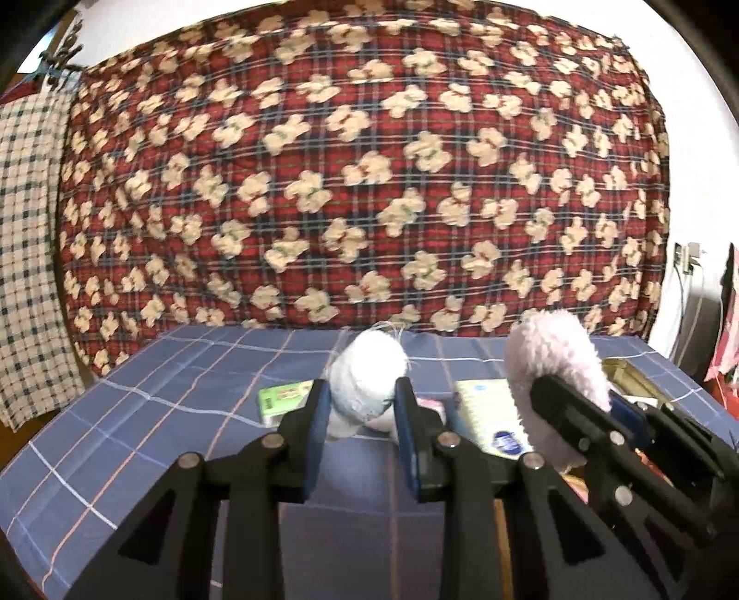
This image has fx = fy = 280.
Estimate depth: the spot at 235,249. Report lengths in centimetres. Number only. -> 46.3
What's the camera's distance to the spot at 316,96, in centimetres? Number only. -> 38.2
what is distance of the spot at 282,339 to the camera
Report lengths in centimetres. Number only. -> 49.2
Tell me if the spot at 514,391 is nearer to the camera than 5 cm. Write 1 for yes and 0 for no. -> 0
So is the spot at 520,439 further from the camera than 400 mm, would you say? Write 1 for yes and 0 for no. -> 0
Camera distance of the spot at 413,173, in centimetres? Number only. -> 41.3
